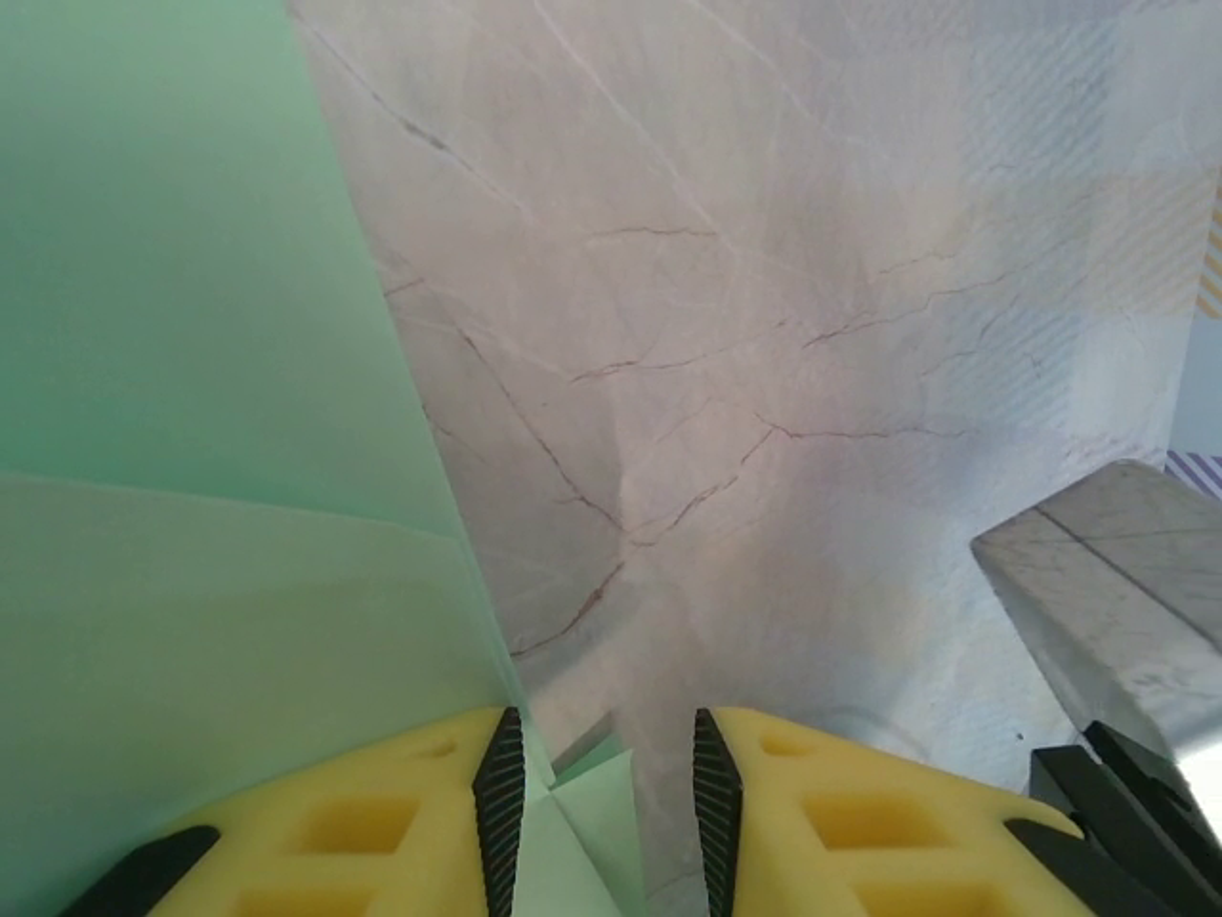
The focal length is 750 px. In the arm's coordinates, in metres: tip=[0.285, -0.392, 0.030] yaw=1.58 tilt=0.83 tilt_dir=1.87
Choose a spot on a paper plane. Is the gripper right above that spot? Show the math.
Paper plane: pixel (191, 476)
Where the gripper would land: (543, 709)
Gap right in the picture ≈ -0.039 m
Gap up in the picture ≈ 0.040 m
Picture right, in the arm's axes = (cos(yaw), sin(yaw)) = (cos(1.58), sin(1.58)) = (-0.009, 1.000)
Picture up, in the arm's axes = (-sin(yaw), cos(yaw)) = (-1.000, -0.009)
Move = gap right * picture right + gap up * picture up = -0.039 * (-0.009, 1.000) + 0.040 * (-1.000, -0.009) = (-0.040, -0.039) m
Goal = tip + move = (0.285, -0.392) + (-0.040, -0.039) = (0.245, -0.431) m
Length of the move = sqrt((-0.040)^2 + (-0.039)^2) = 0.056 m
Lined up (within 0.02 m)? 0.056 >= 0.02, so no
